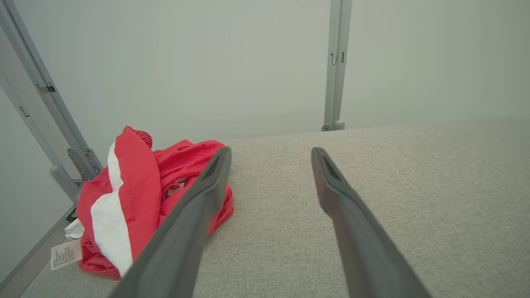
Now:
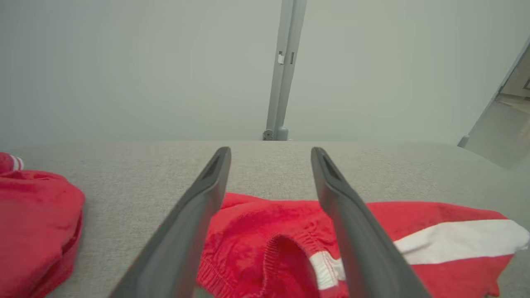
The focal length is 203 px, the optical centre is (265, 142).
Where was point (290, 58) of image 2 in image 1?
[341, 57]
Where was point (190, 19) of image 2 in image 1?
[255, 41]
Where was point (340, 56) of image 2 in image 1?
[389, 47]
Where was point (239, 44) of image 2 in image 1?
[295, 53]
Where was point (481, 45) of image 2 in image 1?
out of view
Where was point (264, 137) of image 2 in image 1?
[322, 131]
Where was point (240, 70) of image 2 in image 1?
[298, 75]
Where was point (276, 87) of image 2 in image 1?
[330, 84]
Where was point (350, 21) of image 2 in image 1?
[395, 13]
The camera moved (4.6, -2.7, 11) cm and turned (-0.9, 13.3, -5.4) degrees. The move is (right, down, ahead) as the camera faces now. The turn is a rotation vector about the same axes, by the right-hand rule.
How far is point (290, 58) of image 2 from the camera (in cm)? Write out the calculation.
Same point in image 1: (341, 57)
Lens distortion: small
Without the rotation = (341, 57) rotated by (0.9, -13.3, 5.4) degrees = (298, 63)
Disparity in x = 298 - 290 = 8 px, too small to triangulate
Depth by eye ≈ 62.4 cm
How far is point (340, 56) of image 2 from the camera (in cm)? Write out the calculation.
Same point in image 1: (389, 47)
Lens distortion: small
Without the rotation = (389, 47) rotated by (0.9, -13.3, 5.4) degrees = (339, 62)
Disparity in y = 62 - 56 = 6 px, too small to triangulate
Depth by eye ≈ 65.0 cm
